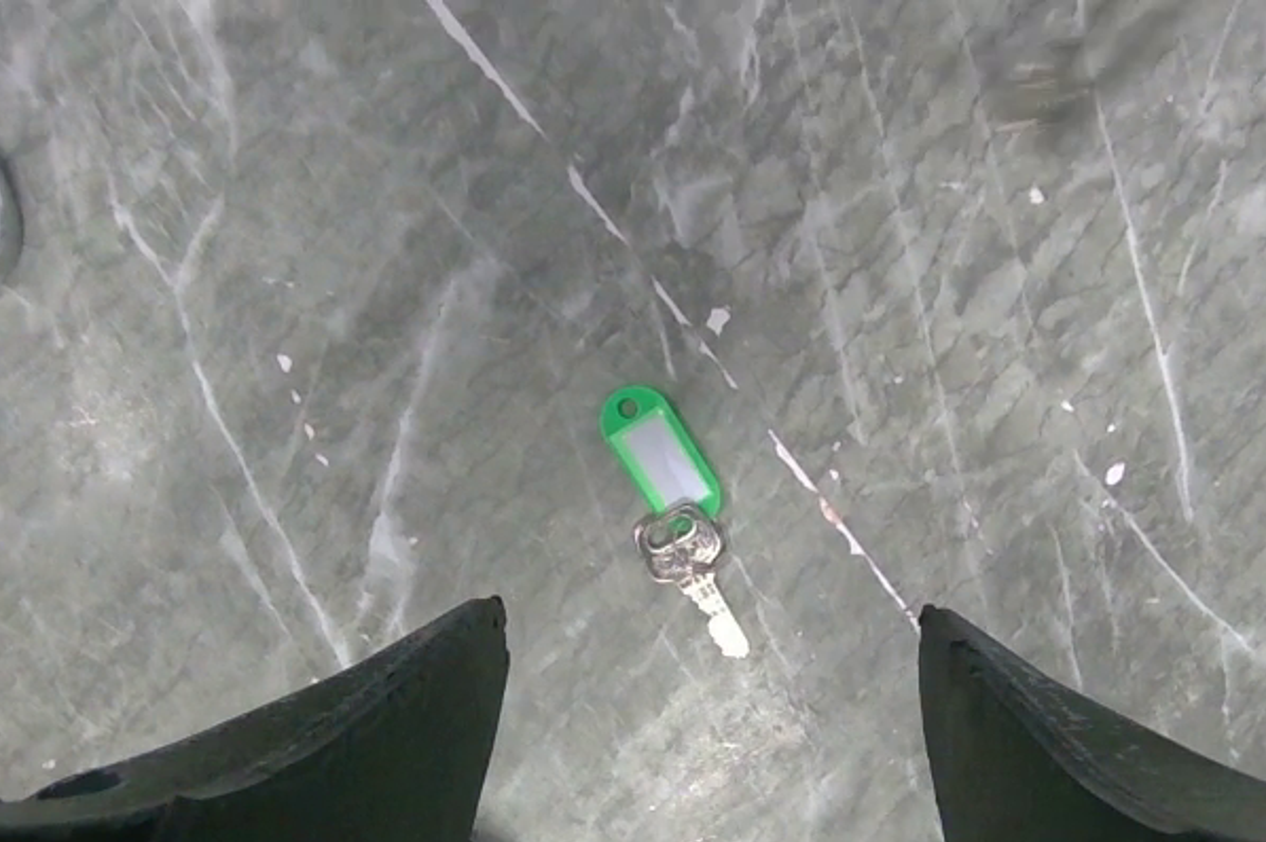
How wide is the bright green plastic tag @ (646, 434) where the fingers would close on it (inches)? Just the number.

0.8

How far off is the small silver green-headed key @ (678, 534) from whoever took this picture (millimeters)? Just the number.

284

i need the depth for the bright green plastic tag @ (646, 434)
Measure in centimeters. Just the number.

27.8

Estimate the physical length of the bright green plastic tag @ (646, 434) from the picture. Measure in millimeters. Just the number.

39

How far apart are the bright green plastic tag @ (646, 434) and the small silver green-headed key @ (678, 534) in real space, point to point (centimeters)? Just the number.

3.2

